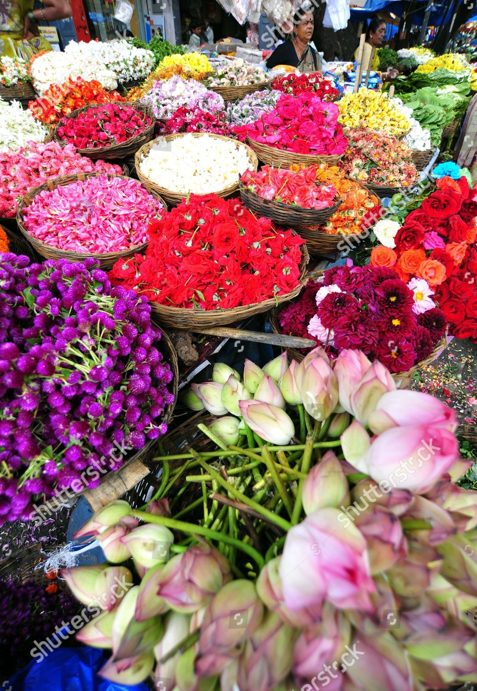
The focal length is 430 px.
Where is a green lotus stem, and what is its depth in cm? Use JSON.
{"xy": [200, 531], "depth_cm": 52.6}
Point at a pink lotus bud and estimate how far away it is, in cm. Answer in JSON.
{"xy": [402, 454], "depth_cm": 46.0}
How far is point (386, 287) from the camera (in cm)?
88.3
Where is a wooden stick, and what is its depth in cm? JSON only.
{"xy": [255, 337], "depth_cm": 91.4}
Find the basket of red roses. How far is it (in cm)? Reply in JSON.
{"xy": [214, 265], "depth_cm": 93.5}
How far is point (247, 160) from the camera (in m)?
1.340
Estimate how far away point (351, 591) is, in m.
0.400
